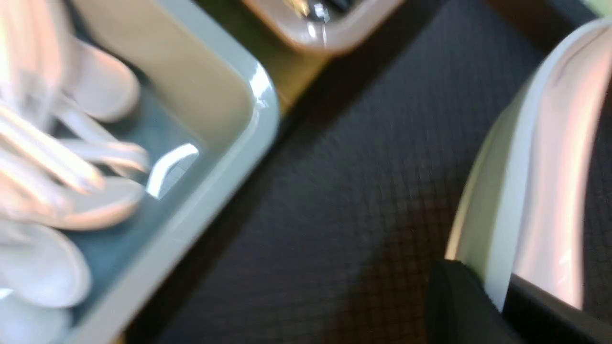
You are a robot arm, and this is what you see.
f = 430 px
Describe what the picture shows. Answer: A black gripper is at a pale, curved object above a dark textured surface, beside a grey bin filled with white utensils.
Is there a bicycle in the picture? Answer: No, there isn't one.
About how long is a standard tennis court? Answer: A standard tennis court is about 24 metres long.
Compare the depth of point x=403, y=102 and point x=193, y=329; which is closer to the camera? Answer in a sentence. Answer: It's point x=193, y=329.
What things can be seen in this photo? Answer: A grey bin of white utensils, part of another container, a dark textured surface, and a pale curved object at a black gripper.
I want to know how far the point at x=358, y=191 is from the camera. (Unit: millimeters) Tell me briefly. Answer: Around 297 mm.
